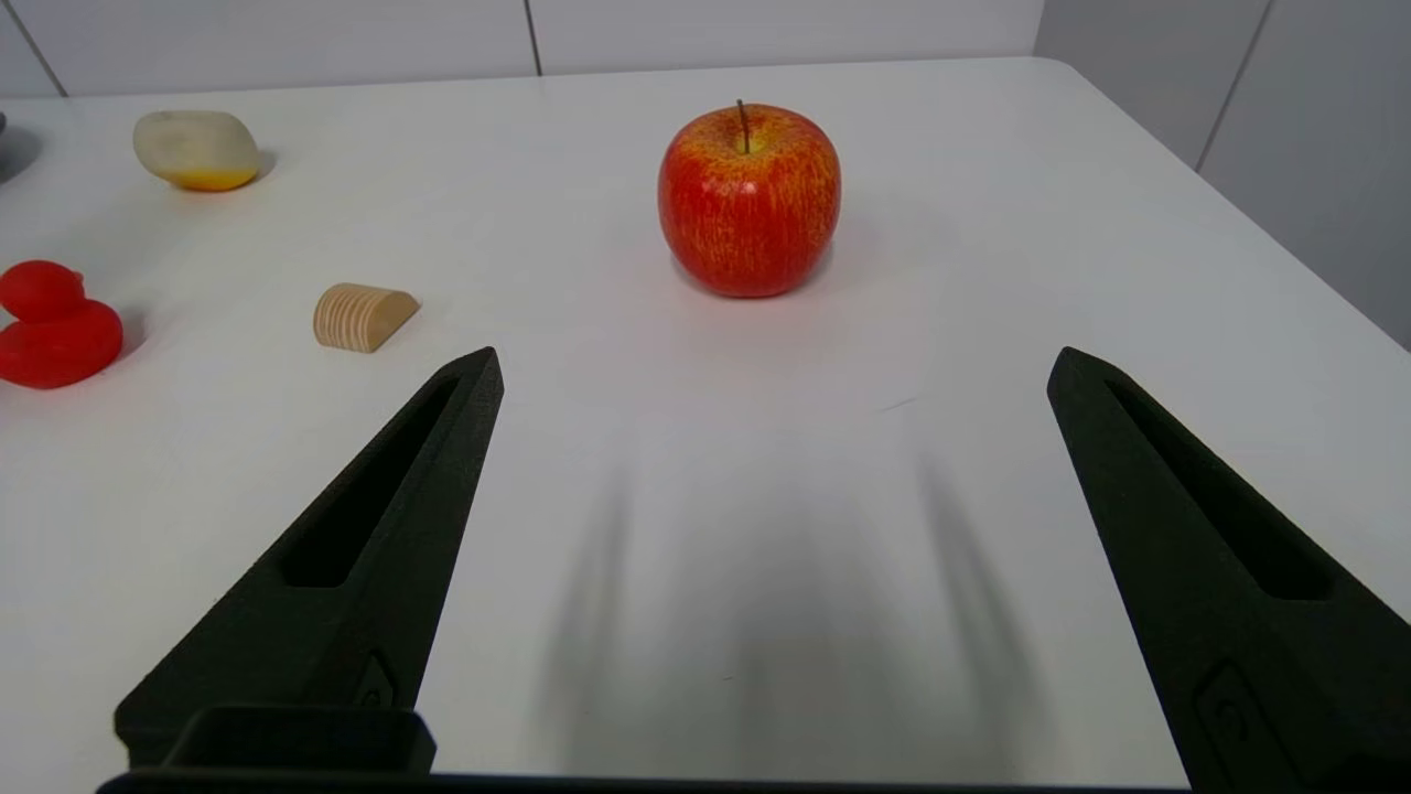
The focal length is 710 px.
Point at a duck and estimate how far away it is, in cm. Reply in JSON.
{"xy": [55, 324], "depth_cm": 29.1}
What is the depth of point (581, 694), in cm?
18.2
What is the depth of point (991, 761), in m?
0.166
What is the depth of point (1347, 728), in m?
0.065
